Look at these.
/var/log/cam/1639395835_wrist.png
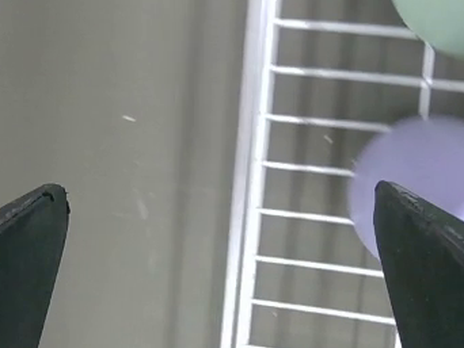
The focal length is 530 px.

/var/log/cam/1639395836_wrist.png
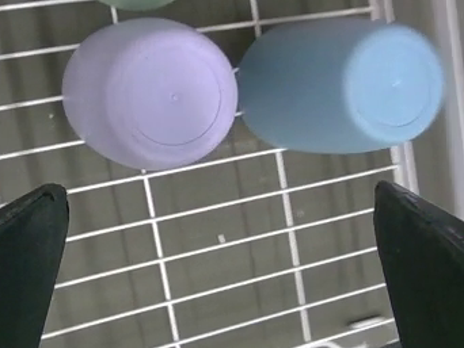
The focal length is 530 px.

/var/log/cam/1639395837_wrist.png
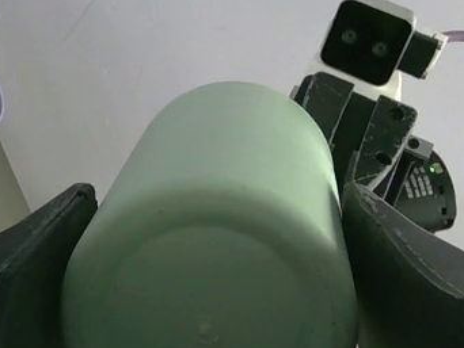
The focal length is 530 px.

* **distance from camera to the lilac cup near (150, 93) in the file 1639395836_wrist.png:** 0.193 metres
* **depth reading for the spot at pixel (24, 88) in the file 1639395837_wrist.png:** 0.759 metres
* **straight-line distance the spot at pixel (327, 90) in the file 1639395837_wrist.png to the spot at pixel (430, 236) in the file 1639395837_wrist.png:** 0.174 metres
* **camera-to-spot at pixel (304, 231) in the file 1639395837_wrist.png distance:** 0.095 metres
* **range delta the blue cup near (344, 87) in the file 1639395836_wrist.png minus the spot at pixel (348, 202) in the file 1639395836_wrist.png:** -0.179 metres
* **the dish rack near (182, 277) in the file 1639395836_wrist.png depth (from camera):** 0.371 metres
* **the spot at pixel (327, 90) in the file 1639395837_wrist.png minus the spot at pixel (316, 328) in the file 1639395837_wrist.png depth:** 0.171 metres
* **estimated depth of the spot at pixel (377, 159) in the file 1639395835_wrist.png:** 0.266 metres
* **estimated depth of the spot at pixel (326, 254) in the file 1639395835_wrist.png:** 0.343 metres
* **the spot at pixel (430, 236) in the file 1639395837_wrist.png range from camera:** 0.104 metres
